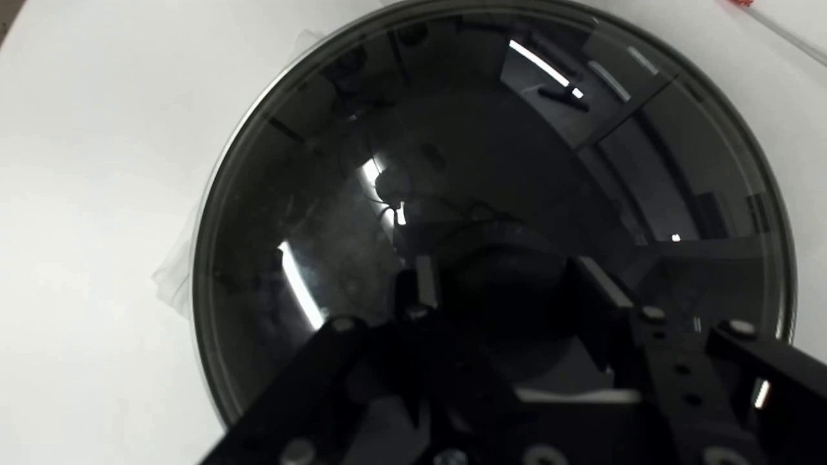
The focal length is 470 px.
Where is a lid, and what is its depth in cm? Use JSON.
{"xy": [498, 137], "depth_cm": 26.6}
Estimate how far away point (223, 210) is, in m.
0.209
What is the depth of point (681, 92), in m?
0.204
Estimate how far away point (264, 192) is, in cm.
22.2
